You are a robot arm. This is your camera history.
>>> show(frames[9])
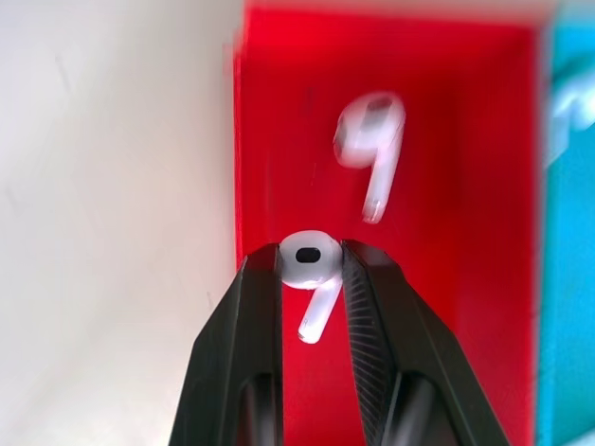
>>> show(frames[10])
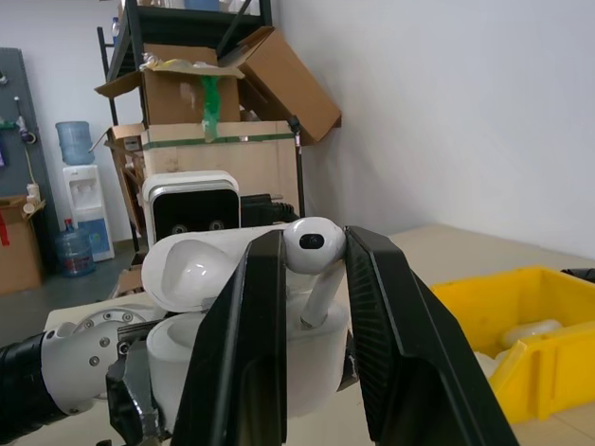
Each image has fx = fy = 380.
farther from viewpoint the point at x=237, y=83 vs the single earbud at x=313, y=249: The point at x=237, y=83
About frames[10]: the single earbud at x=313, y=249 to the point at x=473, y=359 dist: 4.5 cm
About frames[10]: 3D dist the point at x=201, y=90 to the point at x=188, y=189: 89.9 cm
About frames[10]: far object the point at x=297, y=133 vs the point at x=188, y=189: The point at x=297, y=133
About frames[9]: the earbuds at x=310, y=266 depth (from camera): 9.8 cm
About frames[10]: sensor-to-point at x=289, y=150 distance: 110.6 cm
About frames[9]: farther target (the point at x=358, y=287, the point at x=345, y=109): The point at x=345, y=109
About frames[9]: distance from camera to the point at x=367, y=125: 16.7 cm
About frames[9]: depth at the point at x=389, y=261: 8.0 cm
